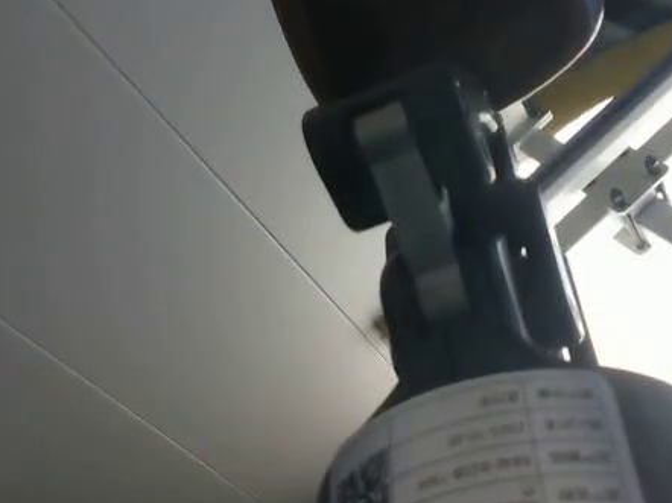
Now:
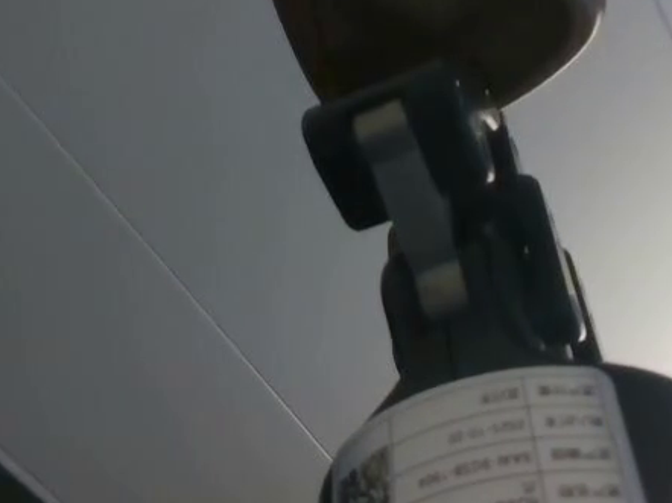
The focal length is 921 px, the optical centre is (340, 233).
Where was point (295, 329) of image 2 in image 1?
[42, 275]
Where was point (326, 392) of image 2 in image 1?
[87, 331]
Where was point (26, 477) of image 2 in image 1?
out of view
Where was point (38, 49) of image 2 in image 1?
out of view
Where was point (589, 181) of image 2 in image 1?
[293, 82]
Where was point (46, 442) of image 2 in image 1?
out of view
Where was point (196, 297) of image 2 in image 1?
out of view
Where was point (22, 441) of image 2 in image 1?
out of view
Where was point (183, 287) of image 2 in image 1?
out of view
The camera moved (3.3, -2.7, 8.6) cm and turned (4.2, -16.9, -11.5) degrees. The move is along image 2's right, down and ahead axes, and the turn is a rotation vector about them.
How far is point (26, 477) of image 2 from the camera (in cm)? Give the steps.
Same point in image 1: out of view, so can't triangulate
Depth: about 166.9 cm
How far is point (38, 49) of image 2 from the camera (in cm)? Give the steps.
Same point in image 1: out of view, so can't triangulate
Depth: about 130.0 cm
